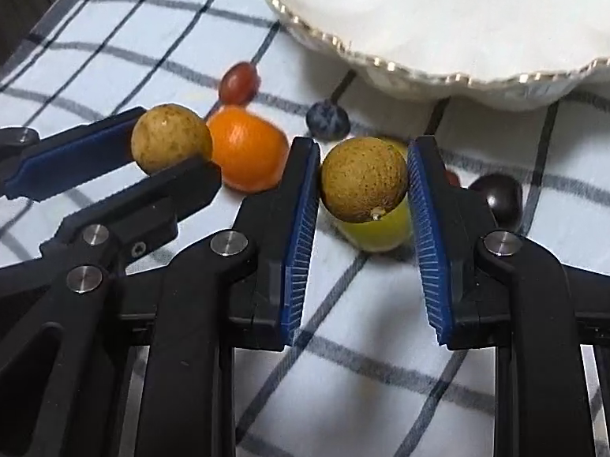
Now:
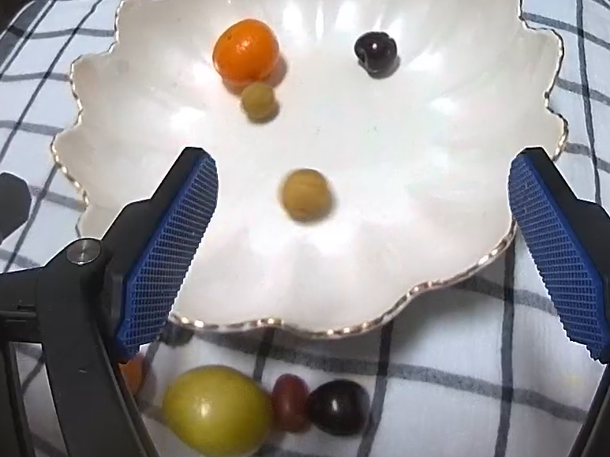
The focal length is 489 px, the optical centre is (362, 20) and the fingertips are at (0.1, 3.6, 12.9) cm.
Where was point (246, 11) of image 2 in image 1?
out of view
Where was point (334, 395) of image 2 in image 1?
[493, 190]
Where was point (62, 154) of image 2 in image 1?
out of view
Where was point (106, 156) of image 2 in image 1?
out of view
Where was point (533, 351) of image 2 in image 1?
out of view
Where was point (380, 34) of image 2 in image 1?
out of view
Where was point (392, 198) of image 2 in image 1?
[556, 25]
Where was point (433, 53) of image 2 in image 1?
out of view
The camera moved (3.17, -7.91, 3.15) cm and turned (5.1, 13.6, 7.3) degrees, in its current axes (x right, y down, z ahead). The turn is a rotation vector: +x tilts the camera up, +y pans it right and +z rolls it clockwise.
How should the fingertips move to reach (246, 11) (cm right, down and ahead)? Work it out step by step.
Same point in image 1: out of view, so can't triangulate
Depth by eye ≈ 35.3 cm
Right of the camera ≈ -8.6 cm
Down from the camera ≈ -0.7 cm
From the fingertips = (right, down, depth) - fingertips = (-8.6, -0.7, 35.3) - (0.1, 3.6, 12.9) = (-8.7, -4.3, 22.4) cm
Would the fingertips close on that exact spot? no
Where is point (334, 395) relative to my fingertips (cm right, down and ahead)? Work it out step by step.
Same point in image 1: (493, 190)
Lens distortion: too large to triangulate
Depth by eye ≈ 16.3 cm
Right of the camera ≈ -1.2 cm
Down from the camera ≈ 16.0 cm
From the fingertips = (right, down, depth) - fingertips = (-1.2, 16.0, 16.3) - (0.1, 3.6, 12.9) = (-1.3, 12.4, 3.4) cm
Would the fingertips close on that exact spot? no
